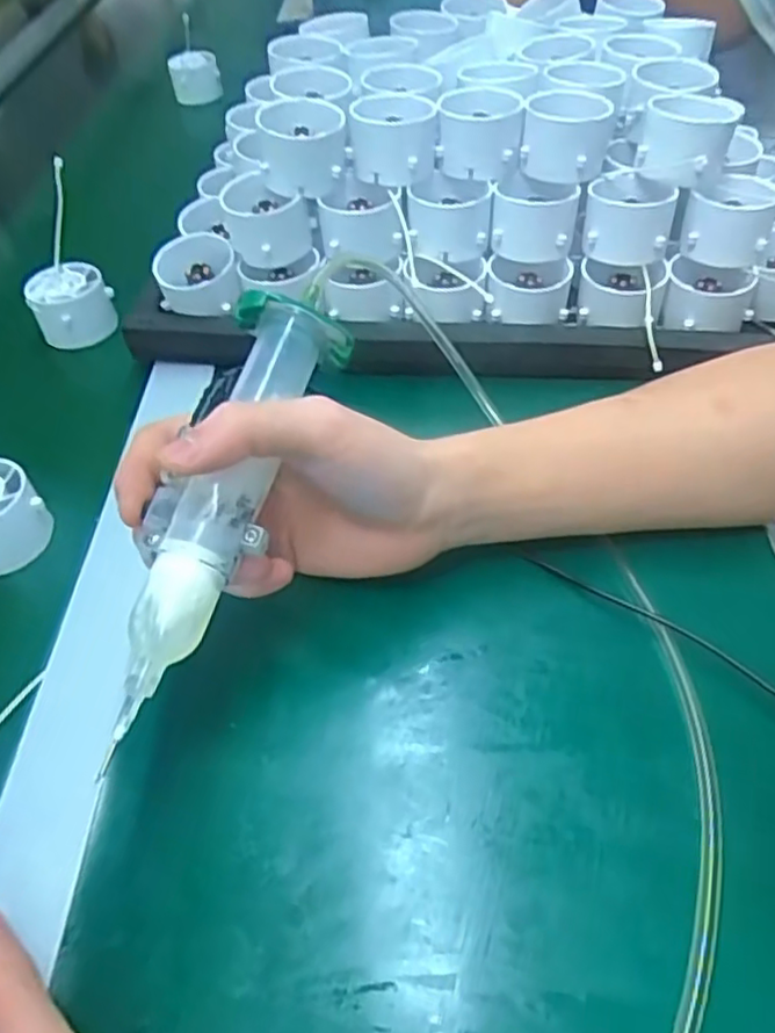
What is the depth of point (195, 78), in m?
0.80
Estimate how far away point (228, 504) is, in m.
0.27
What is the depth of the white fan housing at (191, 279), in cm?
47.6
